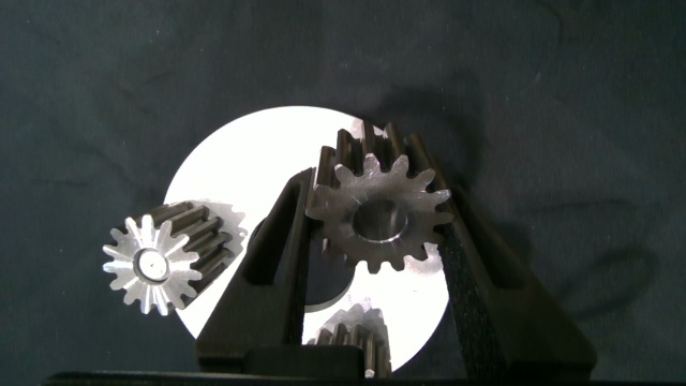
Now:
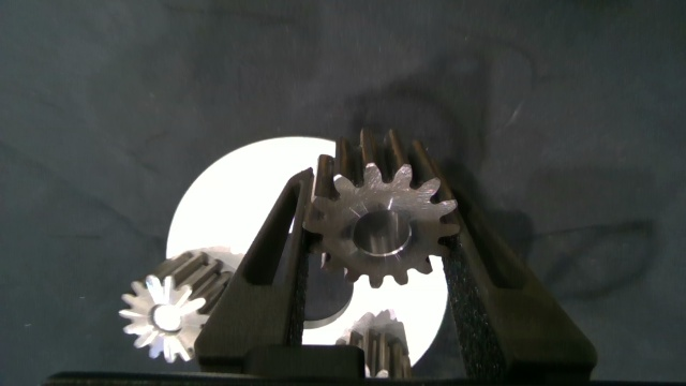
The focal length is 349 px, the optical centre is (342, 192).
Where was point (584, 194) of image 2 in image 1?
[604, 166]
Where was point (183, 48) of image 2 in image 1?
out of view
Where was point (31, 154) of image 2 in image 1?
[19, 89]
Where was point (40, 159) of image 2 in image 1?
[28, 95]
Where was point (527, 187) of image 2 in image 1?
[546, 155]
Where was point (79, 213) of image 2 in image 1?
[67, 157]
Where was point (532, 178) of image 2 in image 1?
[551, 146]
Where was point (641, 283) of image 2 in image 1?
[657, 265]
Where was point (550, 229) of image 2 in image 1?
[566, 202]
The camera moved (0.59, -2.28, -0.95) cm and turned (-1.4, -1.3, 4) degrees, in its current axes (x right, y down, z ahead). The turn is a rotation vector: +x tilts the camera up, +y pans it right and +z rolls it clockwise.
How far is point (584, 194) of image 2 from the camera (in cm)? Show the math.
Match in image 1: (604, 166)
Lens distortion: small
Without the rotation = (604, 166) rotated by (1.4, 1.3, -4) degrees = (615, 138)
Disparity in y = 138 - 194 = -56 px
Pixels from centre = 138 - 192 = -54 px
Depth = (focal length · move down - pixels from centre · move ahead) / disparity = (349 · (-2.28) - (-54) · (-0.95)) / (-56) = (-795.72 - 51.3) / (-56) = -847.02 / (-56) = 15.1 cm
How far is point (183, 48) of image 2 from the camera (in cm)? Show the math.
Match in image 1: out of view, so can't triangulate
Depth ≈ 15.4 cm
